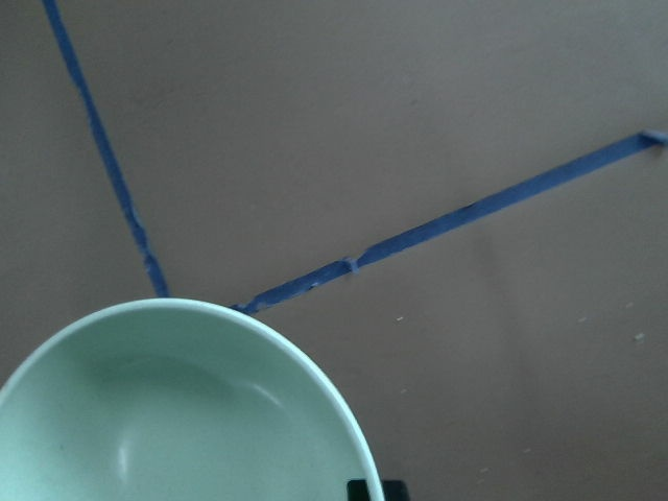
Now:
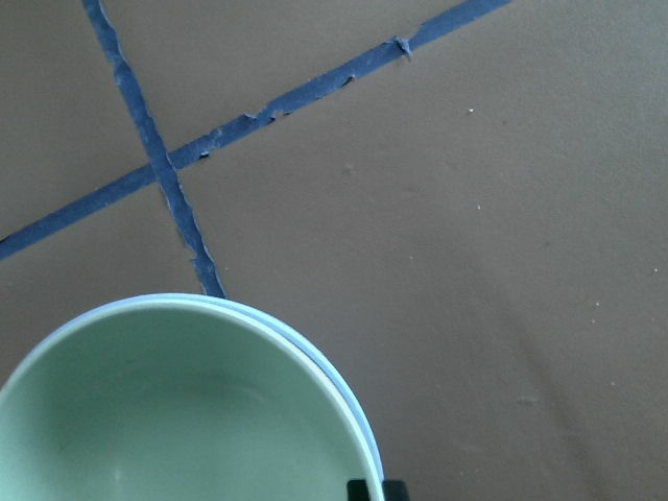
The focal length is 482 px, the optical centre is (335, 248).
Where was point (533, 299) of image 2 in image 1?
[437, 460]
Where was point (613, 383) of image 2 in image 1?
out of view
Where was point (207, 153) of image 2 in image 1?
hidden
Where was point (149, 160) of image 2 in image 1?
hidden
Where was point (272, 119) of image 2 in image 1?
[257, 310]
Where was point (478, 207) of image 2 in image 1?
[401, 390]
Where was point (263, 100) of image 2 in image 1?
[251, 294]
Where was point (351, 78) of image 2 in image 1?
[313, 286]
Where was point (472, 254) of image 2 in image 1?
[396, 424]
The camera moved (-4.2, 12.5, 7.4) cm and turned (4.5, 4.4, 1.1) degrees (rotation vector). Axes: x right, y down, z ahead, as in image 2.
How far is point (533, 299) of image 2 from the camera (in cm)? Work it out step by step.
Match in image 1: (437, 460)
Lens distortion: small
Without the rotation = (437, 460) rotated by (-4.5, -4.4, -1.1) degrees = (407, 502)
Disparity in y = 502 − 299 = 203 px
Pixels from centre = 502 − 248 = 254 px
Depth = (focal length × move down − pixels from centre × move ahead) ÷ disparity = (482 × 12.5 − 254 × 7.4) ÷ 203 = (6025 − 1879.6) ÷ 203 = 4145.4 ÷ 203 = 20.4 cm
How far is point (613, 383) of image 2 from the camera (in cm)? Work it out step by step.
Match in image 1: out of view, so can't triangulate
Estimated depth ≈ 19.7 cm
